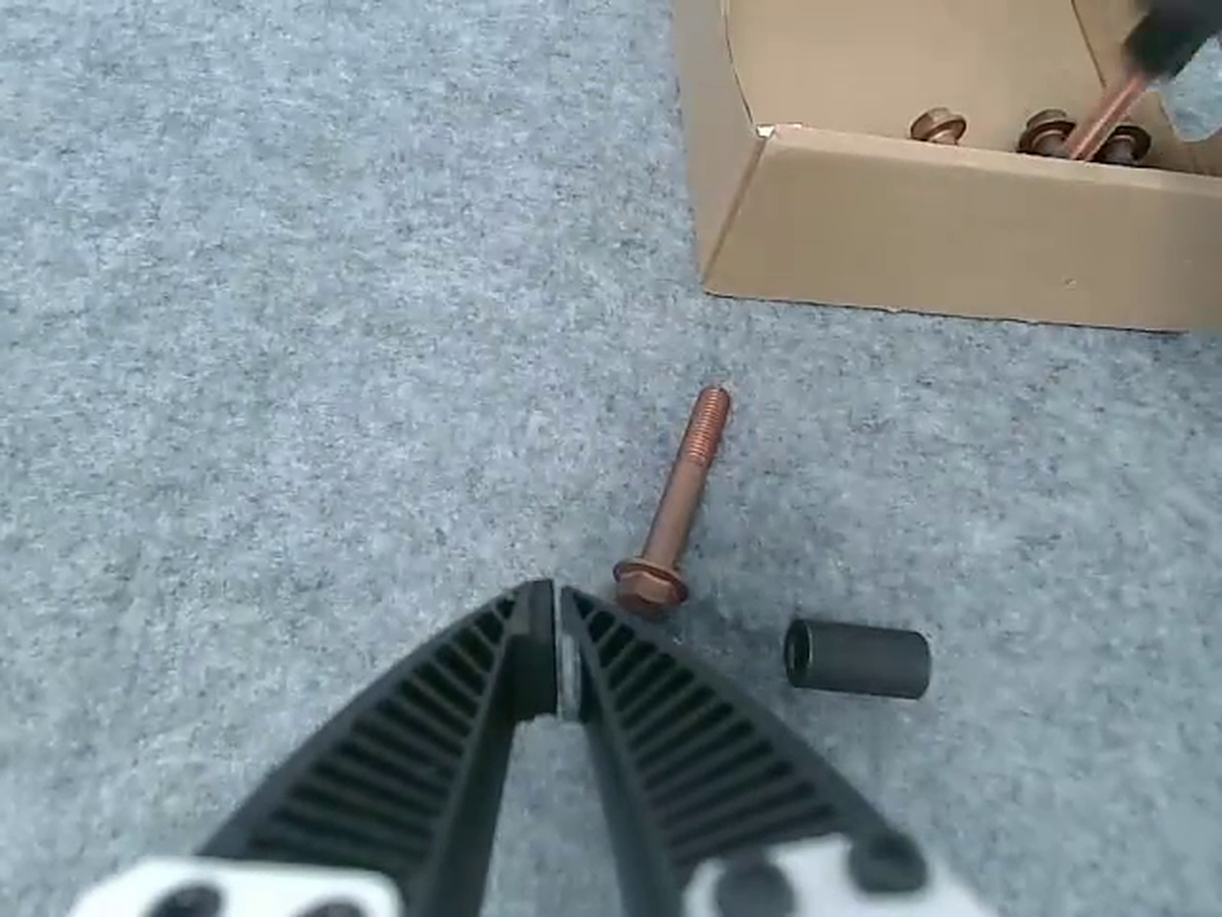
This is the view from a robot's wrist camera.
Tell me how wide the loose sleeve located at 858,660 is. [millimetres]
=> Around 18 millimetres across.
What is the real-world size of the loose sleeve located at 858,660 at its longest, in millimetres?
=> Roughly 37 millimetres.
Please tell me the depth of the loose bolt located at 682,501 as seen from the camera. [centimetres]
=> Somewhere near 23.9 centimetres.
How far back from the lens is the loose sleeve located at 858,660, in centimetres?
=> The loose sleeve located at 858,660 sits about 22.2 centimetres away.
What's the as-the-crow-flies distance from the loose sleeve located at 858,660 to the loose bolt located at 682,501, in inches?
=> roughly 2.4 inches
